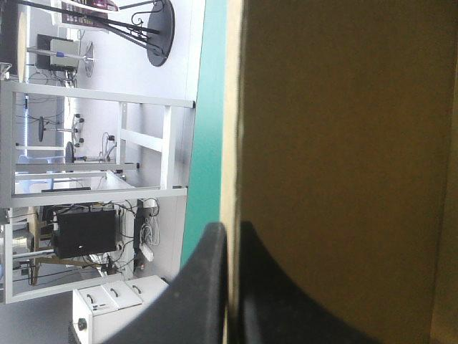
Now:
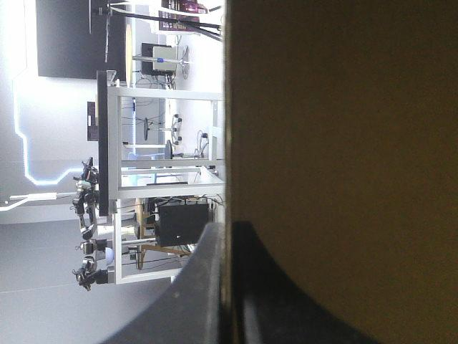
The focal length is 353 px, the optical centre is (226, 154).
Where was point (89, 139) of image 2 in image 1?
out of view
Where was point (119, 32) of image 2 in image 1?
[12, 20]
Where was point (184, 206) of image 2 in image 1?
[88, 214]
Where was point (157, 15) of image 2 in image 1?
[59, 6]
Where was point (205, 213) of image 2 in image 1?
[112, 220]
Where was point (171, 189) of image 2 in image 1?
[73, 196]
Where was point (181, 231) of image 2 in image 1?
[84, 241]
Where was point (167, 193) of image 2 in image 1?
[68, 200]
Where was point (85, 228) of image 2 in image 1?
out of view
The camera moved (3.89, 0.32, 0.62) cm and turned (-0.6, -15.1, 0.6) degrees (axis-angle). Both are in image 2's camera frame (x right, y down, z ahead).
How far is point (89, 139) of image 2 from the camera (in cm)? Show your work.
In image 1: out of view, so can't triangulate
Estimated depth ≈ 467.7 cm
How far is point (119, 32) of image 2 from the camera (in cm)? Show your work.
In image 1: (12, 20)
Lens distortion: small
Without the rotation = (12, 20) rotated by (0.6, 15.1, -0.6) degrees = (122, 32)
Disparity in x = 122 - 119 = 3 px, too small to triangulate
Estimated depth ≈ 454.9 cm
